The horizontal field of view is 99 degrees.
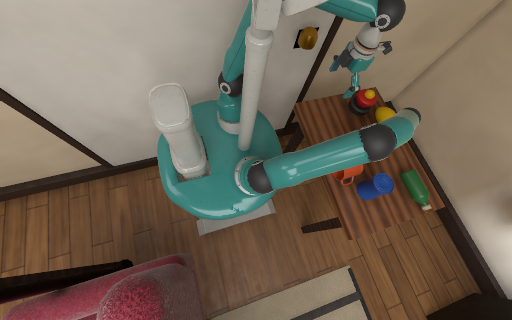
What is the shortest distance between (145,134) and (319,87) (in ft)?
3.806

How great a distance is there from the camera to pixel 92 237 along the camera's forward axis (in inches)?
59.57

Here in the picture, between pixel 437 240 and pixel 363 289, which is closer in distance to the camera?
pixel 363 289

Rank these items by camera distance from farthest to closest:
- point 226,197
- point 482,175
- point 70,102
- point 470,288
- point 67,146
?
1. point 470,288
2. point 482,175
3. point 67,146
4. point 70,102
5. point 226,197

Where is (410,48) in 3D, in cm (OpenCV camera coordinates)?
(97.6, -70.4, 139.8)

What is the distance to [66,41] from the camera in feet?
2.369

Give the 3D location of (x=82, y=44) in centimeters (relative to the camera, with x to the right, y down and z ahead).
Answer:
(-58.5, -38.9, 74.6)

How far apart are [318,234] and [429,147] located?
118.4 centimetres

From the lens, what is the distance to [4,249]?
1.433m

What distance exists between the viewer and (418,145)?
1.928 meters

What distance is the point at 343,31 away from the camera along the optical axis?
1091 mm

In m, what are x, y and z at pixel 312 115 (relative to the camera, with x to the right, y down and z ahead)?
(0.289, -0.228, 1.134)

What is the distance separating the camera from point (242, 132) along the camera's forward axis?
0.792m

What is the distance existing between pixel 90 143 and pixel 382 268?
212.6 centimetres

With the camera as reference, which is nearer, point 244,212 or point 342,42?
point 244,212

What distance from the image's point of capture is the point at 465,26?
1358 mm

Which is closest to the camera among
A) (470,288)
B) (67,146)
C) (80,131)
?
(80,131)

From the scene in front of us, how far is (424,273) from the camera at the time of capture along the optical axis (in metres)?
1.672

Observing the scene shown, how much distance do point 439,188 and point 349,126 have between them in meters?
1.292

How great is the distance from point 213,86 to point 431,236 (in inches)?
79.37

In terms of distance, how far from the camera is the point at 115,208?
62.81 inches

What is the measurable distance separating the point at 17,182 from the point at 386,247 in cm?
264.5
